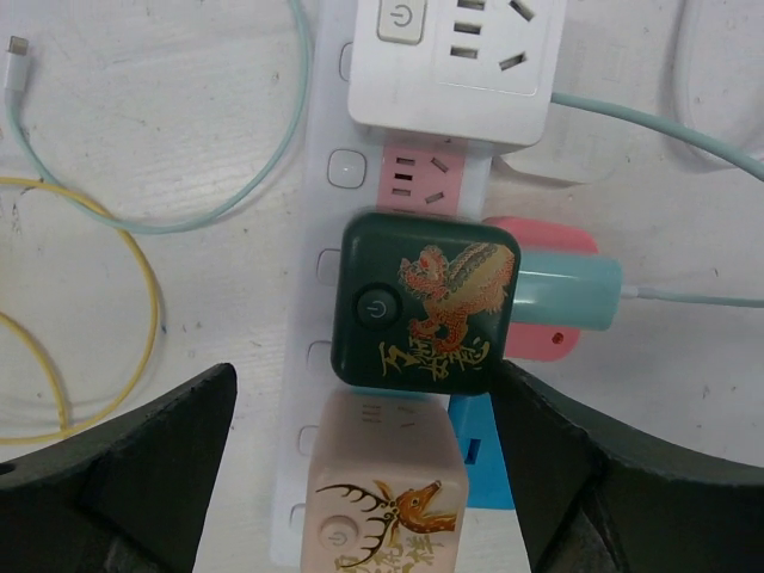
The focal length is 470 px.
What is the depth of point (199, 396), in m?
0.118
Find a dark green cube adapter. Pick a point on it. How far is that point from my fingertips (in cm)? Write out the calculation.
Where the fingertips would meet: at (364, 367), depth ≈ 14.8 cm
Dark green cube adapter: at (425, 293), depth ≈ 14.3 cm
Forward = object depth - fingertip depth = 14.3 - 14.8 = -0.5 cm
Right of the fingertips ≈ 1.9 cm
Down from the fingertips ≈ -2.4 cm
Straight-line distance = sqrt(forward^2 + right^2 + down^2) = sqrt((-0.5)^2 + 1.9^2 + (-2.4)^2) = 3.1 cm
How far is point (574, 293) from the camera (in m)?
0.165
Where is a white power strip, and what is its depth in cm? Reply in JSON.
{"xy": [343, 149], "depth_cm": 19.0}
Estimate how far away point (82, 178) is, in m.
0.219
